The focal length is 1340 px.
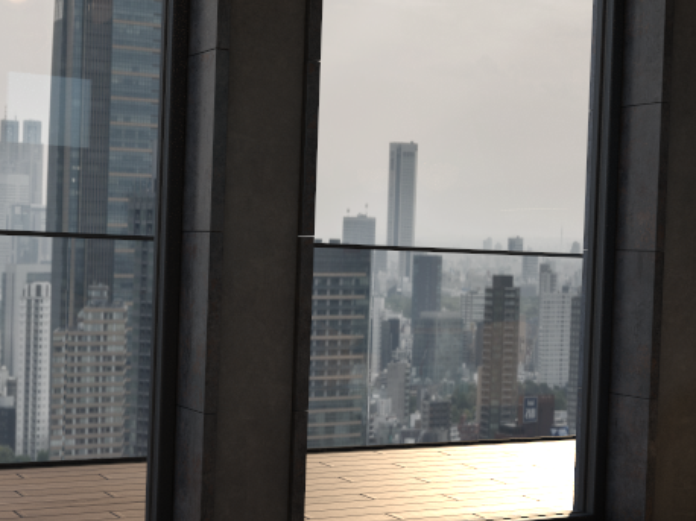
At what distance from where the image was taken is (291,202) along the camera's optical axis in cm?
463

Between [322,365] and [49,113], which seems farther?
[322,365]

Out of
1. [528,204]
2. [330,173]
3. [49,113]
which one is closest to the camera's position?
[49,113]

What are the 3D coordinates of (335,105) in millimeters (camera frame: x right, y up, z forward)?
(-45, 573, 4998)

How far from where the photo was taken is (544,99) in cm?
544

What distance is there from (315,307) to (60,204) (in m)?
1.01

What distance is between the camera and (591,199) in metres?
5.57

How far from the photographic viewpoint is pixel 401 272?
5148 mm

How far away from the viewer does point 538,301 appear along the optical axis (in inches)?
215

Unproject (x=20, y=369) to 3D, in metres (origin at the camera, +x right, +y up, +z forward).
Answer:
(-1.07, -0.36, 4.49)

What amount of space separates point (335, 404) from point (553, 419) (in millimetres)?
1022

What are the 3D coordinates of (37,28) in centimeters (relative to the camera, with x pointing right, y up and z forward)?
(-101, 76, 449)

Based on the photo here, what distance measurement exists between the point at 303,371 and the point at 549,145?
1.54m

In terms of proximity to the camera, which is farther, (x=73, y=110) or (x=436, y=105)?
(x=436, y=105)

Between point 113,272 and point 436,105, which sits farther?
point 436,105

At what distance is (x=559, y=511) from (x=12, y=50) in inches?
111

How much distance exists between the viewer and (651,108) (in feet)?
17.7

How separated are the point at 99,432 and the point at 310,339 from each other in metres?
0.78

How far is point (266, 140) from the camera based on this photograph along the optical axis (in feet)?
15.0

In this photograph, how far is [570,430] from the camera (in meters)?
5.54

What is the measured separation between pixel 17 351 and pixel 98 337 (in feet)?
0.89

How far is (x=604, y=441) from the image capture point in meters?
5.57

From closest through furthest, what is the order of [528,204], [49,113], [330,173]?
1. [49,113]
2. [330,173]
3. [528,204]
